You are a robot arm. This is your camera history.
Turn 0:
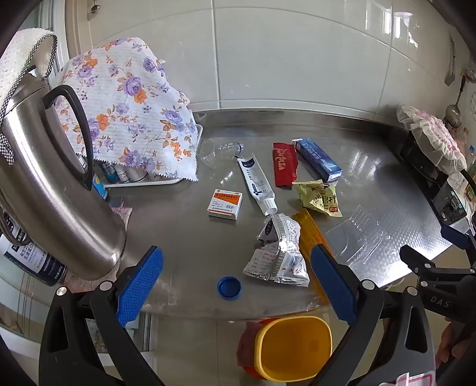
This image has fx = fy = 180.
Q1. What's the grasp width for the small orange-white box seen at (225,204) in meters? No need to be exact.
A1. 0.05

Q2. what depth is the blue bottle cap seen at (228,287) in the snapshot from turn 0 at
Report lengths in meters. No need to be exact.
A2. 0.22

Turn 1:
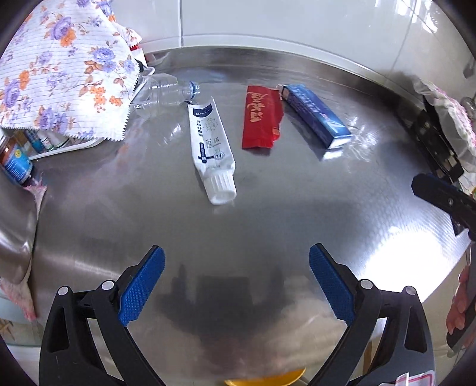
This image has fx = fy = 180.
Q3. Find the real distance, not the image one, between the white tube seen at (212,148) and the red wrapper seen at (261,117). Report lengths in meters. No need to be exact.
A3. 0.08

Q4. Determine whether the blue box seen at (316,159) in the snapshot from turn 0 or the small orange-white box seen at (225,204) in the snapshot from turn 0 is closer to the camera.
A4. small orange-white box

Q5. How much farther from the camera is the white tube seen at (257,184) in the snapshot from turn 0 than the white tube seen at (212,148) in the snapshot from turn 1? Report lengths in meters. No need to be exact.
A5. 0.16

